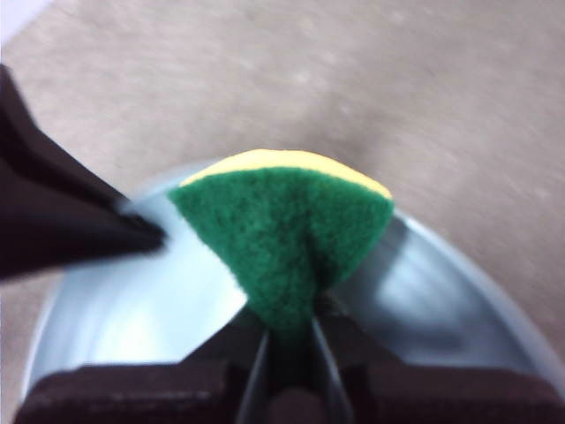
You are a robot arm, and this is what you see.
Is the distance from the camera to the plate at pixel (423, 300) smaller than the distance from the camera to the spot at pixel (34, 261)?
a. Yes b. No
b
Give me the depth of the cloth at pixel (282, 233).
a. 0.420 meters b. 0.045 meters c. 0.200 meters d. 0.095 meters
d
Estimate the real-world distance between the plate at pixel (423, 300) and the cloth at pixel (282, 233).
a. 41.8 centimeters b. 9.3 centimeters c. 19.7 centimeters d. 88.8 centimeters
c
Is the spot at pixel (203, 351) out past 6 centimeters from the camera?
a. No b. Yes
b
